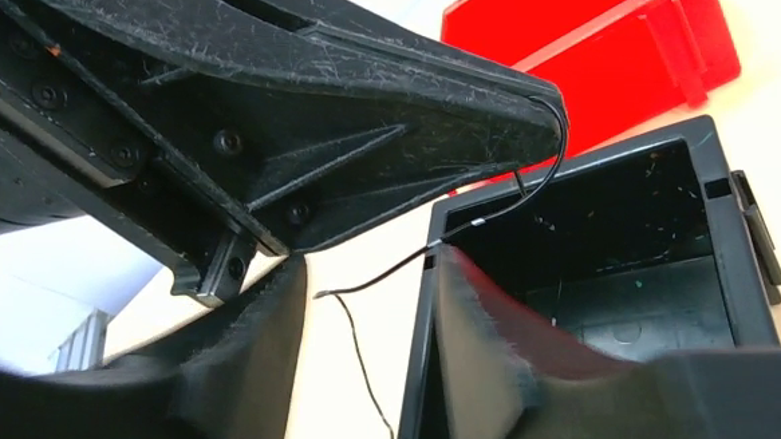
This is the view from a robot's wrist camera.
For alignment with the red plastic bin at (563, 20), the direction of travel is right.
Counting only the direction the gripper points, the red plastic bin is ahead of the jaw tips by 24 cm.
